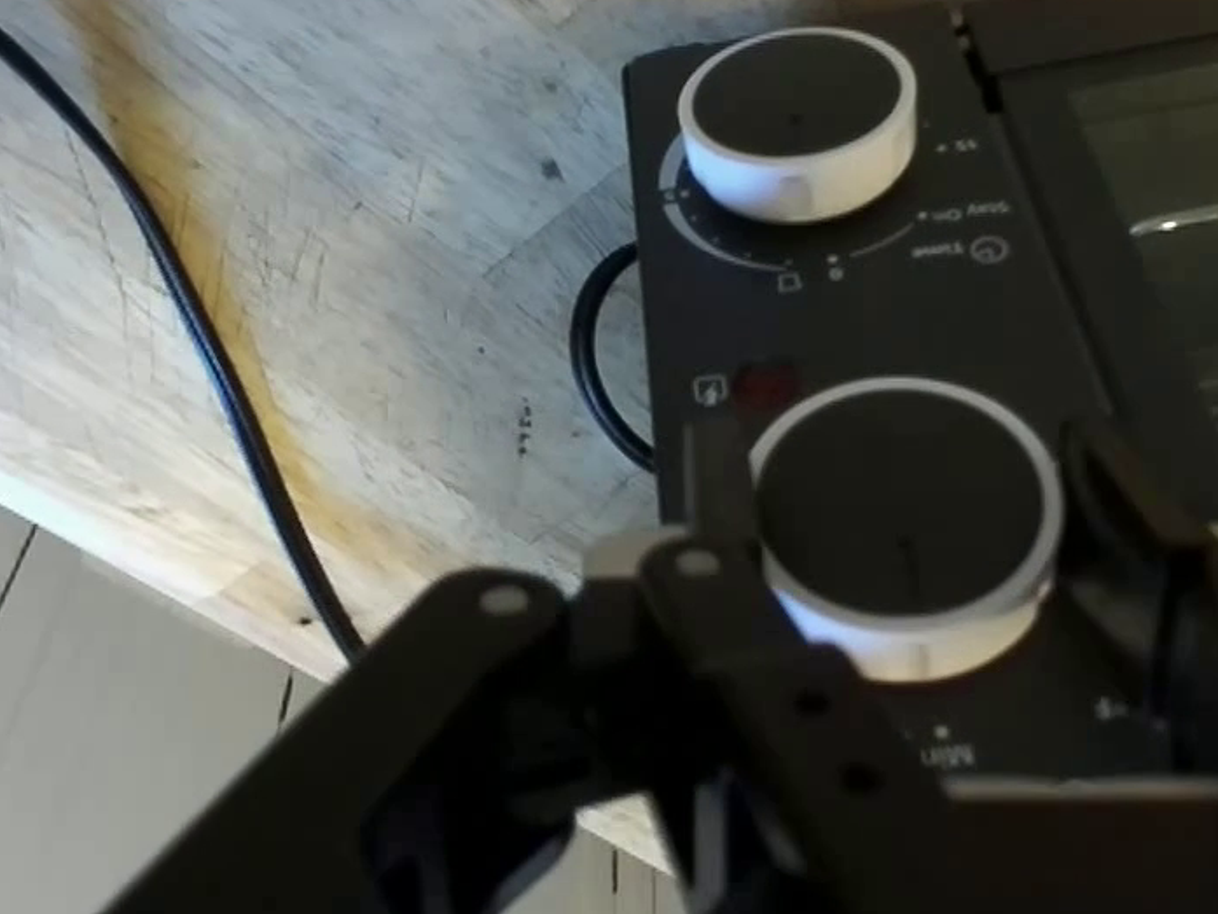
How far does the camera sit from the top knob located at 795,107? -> Its depth is about 21.6 cm.
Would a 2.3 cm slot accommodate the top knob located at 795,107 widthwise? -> No
